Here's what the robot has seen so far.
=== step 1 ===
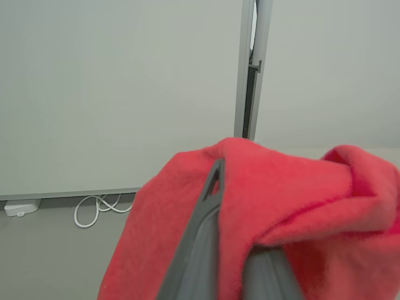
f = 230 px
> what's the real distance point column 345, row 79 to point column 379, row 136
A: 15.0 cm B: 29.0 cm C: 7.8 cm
B
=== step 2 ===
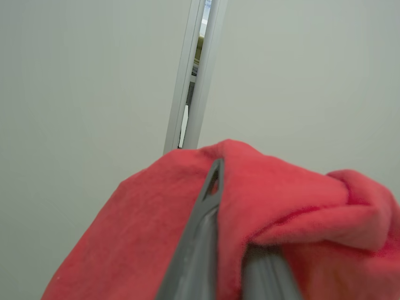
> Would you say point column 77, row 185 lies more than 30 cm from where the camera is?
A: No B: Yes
B
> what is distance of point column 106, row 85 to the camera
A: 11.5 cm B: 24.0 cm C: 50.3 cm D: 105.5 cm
C
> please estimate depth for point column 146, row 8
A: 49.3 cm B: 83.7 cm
A
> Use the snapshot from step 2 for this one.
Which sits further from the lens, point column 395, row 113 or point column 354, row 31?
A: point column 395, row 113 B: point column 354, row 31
A
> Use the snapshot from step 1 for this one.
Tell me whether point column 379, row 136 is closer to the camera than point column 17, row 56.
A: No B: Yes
A
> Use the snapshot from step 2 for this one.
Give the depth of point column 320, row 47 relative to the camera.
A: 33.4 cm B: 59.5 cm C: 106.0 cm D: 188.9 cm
B
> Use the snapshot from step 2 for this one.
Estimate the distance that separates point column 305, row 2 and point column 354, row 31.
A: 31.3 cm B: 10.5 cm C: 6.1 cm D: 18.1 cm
D
